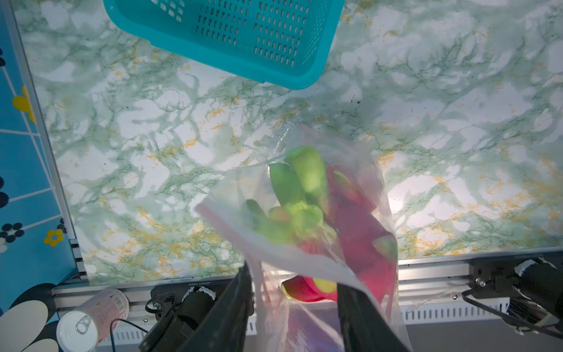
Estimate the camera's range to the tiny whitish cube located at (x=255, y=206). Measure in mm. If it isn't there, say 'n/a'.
n/a

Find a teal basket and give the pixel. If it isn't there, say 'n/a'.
(x=244, y=36)

